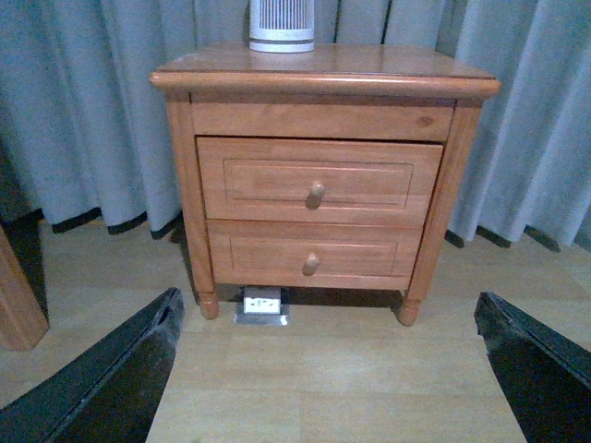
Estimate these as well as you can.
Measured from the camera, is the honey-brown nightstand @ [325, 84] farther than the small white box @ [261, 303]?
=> no
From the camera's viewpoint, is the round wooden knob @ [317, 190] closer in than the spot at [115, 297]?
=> yes
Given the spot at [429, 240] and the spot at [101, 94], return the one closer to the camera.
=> spot at [429, 240]
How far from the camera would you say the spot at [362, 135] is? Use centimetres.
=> 51
